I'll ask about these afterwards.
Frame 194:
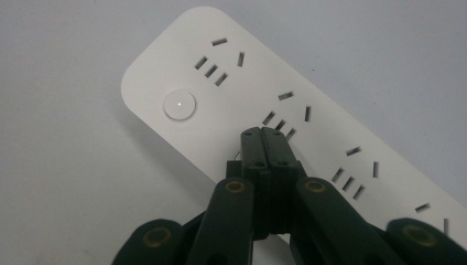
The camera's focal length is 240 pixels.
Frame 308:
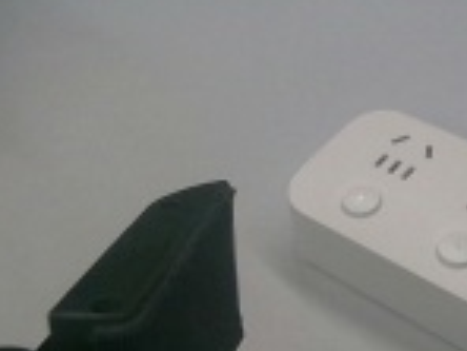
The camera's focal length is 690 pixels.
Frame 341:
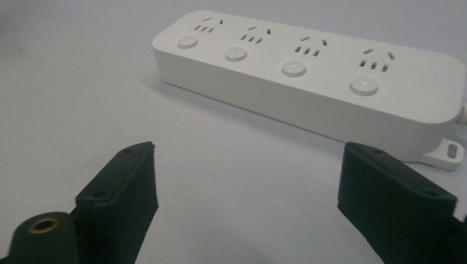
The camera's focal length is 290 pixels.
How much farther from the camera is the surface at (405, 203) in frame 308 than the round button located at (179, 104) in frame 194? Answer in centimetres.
13.8
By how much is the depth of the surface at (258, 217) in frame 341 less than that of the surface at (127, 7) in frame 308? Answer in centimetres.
28.6
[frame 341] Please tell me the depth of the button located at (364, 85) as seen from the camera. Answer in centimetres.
16.5
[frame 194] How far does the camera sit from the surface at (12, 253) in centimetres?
12.3
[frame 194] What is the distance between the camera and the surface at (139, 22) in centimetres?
14.9
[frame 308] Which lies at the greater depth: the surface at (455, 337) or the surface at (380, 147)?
surface at (380, 147)
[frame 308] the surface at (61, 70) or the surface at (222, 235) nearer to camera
surface at (222, 235)
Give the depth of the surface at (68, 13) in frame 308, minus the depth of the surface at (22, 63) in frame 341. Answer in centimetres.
16.7
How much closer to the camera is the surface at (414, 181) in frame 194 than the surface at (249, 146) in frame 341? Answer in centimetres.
7.3
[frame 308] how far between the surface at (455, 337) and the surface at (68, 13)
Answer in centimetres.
31.6
